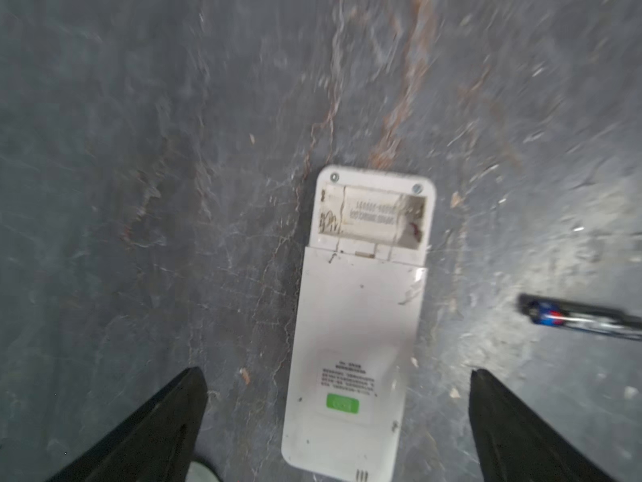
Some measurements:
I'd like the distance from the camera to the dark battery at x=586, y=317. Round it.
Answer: Approximately 11 centimeters.
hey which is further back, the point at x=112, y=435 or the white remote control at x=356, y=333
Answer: The white remote control at x=356, y=333 is the more distant one.
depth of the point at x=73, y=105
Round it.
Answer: About 16 centimeters.
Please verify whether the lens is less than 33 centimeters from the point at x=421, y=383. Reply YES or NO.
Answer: YES.
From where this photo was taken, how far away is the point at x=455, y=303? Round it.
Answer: Around 13 centimeters.
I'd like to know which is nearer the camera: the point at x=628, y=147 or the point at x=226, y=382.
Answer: The point at x=628, y=147 is closest.
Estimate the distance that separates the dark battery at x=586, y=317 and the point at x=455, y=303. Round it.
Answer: They're about 5 centimeters apart.
